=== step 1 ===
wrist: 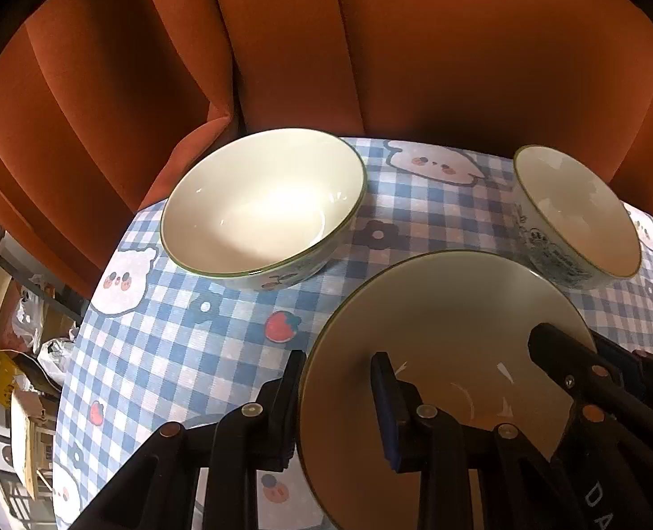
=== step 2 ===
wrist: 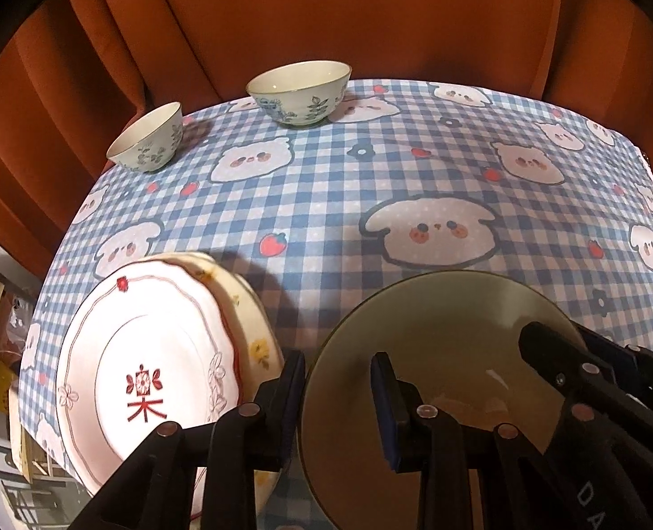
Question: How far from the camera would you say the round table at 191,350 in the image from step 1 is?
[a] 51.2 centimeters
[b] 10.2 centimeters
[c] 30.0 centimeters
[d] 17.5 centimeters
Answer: [d]

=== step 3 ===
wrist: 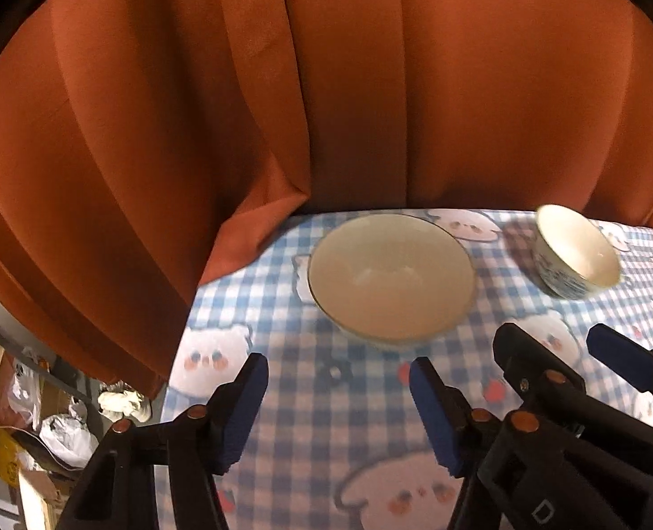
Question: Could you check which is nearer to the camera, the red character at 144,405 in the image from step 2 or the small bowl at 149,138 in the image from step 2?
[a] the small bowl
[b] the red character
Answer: [b]

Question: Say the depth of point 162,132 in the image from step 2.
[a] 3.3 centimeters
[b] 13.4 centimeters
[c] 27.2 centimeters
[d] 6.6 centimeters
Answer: [c]

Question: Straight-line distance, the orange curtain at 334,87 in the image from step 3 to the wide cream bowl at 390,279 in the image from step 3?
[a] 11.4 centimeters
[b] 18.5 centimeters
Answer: [b]

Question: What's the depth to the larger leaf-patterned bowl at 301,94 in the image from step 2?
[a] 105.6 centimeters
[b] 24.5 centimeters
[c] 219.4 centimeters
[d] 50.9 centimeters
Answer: [b]

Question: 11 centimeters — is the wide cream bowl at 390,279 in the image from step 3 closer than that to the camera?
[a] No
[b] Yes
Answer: [a]

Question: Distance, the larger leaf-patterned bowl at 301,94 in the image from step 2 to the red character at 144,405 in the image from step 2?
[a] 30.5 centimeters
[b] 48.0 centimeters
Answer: [a]

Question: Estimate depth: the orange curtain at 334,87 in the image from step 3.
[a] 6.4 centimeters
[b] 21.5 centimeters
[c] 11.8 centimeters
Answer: [b]

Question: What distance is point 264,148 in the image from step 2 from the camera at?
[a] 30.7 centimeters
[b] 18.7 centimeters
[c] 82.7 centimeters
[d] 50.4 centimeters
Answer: [a]

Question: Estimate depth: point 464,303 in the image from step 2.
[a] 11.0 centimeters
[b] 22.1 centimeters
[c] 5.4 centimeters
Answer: [a]

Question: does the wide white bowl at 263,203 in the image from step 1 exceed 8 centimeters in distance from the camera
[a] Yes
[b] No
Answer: [a]

